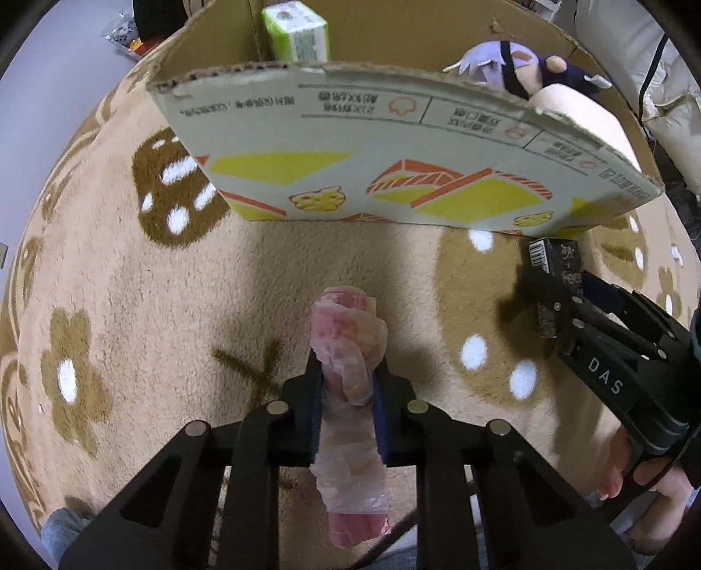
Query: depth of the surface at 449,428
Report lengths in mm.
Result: Approximately 68 mm.
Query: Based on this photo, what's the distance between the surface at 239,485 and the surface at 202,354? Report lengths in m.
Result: Best guess: 0.109 m.
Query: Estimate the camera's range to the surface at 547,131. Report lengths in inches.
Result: It's roughly 2.3 in from the lens.
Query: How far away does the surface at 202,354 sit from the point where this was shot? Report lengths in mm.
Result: It's about 138 mm away.
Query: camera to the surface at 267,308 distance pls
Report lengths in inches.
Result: 5.7 in or so.
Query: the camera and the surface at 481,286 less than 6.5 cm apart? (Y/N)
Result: N
